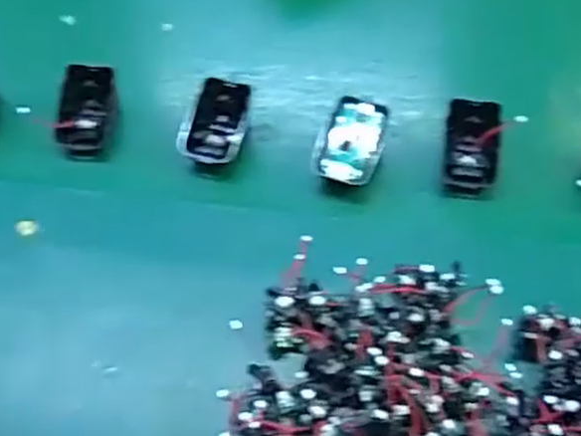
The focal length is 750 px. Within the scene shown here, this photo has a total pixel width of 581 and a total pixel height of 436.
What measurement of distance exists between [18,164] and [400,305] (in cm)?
31.9

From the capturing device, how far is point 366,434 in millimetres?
435

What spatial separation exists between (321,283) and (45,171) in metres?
0.241

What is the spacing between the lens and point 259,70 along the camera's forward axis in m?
0.651

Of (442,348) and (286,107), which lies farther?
(286,107)

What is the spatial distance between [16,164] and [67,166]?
39 millimetres

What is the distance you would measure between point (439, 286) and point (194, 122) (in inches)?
9.05

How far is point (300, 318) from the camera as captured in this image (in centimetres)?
48.1

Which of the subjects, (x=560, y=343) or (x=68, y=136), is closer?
(x=560, y=343)

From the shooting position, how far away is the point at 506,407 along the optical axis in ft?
1.414

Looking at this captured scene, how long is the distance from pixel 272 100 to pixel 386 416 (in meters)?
0.300

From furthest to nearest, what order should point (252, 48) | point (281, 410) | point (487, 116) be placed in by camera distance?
point (252, 48) → point (487, 116) → point (281, 410)

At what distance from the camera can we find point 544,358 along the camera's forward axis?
0.462m

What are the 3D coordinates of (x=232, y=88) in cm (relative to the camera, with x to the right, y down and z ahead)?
(-4.6, -10.2, 58.6)

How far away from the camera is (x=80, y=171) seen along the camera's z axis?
0.586 metres

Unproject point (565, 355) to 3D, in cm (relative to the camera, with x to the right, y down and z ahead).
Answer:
(17.4, 8.7, 46.7)

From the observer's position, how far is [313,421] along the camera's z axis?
1.465 ft

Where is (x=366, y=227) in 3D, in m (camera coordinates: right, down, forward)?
(0.058, 0.007, 0.568)

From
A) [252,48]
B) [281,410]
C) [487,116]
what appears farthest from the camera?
[252,48]

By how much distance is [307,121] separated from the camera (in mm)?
612

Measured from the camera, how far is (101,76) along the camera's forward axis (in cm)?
60.1

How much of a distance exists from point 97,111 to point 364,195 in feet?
0.749

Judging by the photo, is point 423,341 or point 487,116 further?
point 487,116
